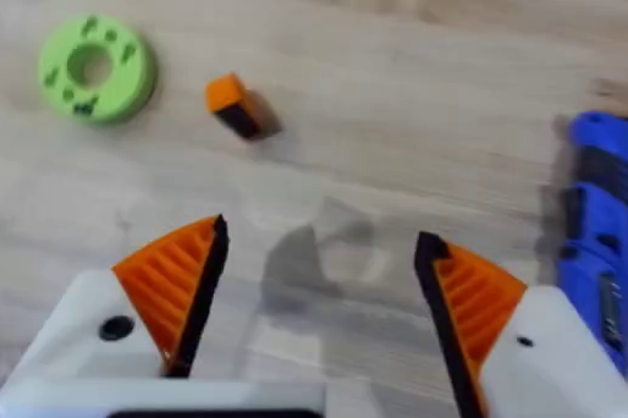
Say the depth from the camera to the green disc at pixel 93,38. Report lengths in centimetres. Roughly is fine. about 35 centimetres
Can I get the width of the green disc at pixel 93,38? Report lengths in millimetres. about 90 millimetres
